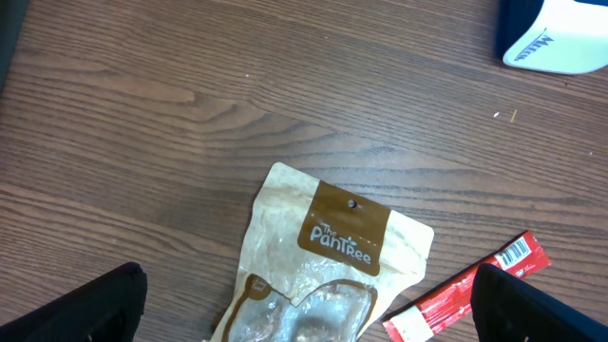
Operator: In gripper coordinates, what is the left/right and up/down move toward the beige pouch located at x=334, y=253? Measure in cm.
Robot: The sideways and vertical offset from the gripper's axis to the beige pouch located at x=334, y=253 is 2.4cm right and 9.4cm down.
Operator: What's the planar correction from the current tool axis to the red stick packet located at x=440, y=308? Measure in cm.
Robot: The sideways and vertical offset from the gripper's axis to the red stick packet located at x=440, y=308 is 11.8cm right and 15.1cm down.
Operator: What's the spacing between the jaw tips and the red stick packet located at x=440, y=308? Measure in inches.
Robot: Around 8.8in to the red stick packet located at x=440, y=308.
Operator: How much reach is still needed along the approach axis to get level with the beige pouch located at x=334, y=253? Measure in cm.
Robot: 12.2cm along the approach axis.
